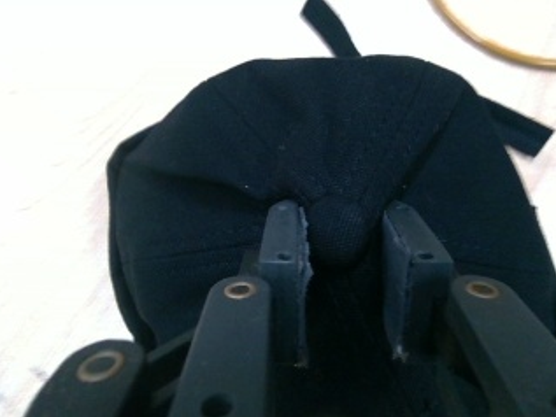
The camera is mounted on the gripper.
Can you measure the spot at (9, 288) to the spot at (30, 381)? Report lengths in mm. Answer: 52 millimetres
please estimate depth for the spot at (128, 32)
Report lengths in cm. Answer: 23.9 centimetres
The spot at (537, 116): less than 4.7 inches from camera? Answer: no
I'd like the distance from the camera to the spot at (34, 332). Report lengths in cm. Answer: 21.3 centimetres
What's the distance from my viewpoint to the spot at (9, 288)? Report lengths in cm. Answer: 21.9 centimetres
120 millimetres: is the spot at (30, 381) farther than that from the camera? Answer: yes
